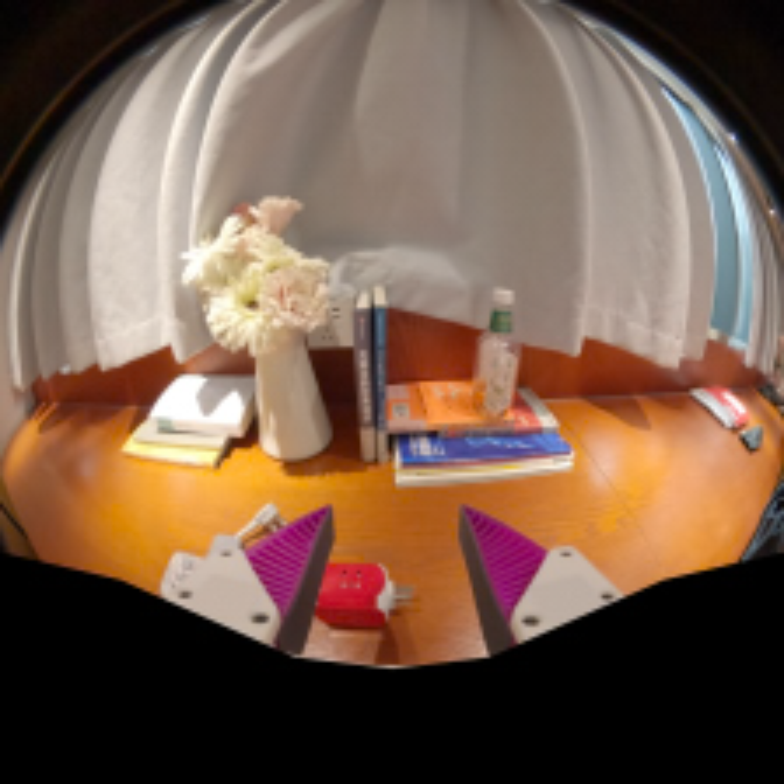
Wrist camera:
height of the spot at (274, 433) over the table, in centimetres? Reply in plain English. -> It's 5.2 centimeters up.
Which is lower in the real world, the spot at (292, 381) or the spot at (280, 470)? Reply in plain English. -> It's the spot at (280, 470).
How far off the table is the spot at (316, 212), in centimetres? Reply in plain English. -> It's 37.8 centimeters up.
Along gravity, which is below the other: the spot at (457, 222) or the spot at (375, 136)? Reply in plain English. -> It's the spot at (457, 222).
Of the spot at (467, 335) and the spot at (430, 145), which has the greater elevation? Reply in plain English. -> The spot at (430, 145) is higher.
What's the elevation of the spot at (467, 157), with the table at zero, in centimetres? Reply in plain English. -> Its height is 48.6 centimeters.
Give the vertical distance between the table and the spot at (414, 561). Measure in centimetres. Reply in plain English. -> Its height is 0.0 centimeters.
